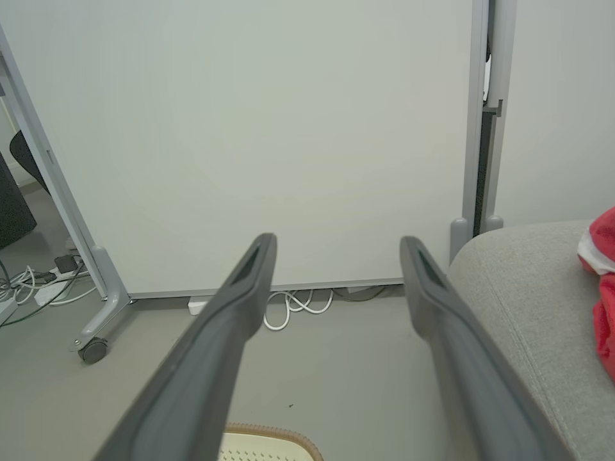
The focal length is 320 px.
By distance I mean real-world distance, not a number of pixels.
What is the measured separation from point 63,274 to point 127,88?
3.108 feet

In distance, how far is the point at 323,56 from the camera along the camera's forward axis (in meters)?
0.606

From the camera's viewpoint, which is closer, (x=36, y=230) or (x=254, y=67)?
(x=254, y=67)

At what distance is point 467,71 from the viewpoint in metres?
0.575

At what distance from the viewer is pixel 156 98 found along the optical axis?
695 millimetres

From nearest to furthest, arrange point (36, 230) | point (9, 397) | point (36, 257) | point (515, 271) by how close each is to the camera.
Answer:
point (515, 271) < point (9, 397) < point (36, 257) < point (36, 230)

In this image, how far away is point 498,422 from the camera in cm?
5.0

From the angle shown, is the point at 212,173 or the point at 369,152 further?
the point at 212,173

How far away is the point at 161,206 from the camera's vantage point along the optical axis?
81.9 cm

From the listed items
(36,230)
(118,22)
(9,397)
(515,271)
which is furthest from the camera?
(36,230)

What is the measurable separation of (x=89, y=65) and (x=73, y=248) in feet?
3.938

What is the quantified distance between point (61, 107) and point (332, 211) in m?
0.655

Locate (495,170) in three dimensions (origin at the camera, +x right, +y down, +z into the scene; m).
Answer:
(0.415, -0.133, 0.651)

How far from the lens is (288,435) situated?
426 millimetres

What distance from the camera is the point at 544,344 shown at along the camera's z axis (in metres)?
0.257

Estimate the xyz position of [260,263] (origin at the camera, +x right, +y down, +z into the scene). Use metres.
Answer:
(-0.014, 0.010, 0.094)

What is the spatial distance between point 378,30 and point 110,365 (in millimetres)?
987

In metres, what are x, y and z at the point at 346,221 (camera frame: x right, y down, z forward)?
(0.094, -0.023, 0.761)

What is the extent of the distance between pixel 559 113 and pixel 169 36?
0.799 m

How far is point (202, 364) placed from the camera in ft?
0.219

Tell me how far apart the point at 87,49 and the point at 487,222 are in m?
0.953

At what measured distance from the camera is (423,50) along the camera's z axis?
22.57 inches
